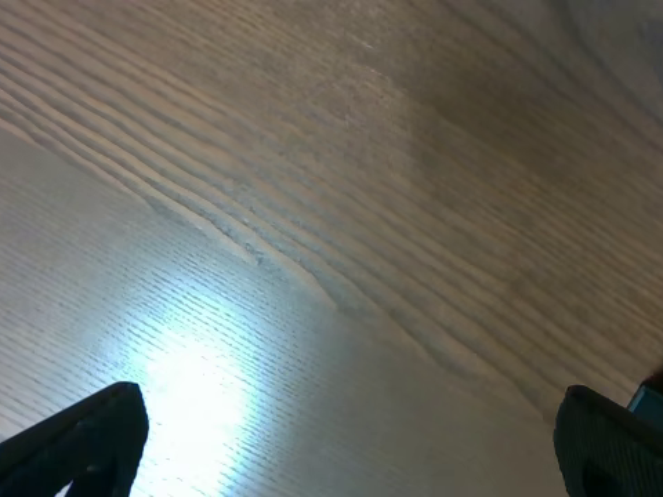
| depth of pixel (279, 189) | 28.9 centimetres. |
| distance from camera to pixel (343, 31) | 27.9 centimetres. |
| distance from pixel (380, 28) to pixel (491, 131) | 9.5 centimetres. |
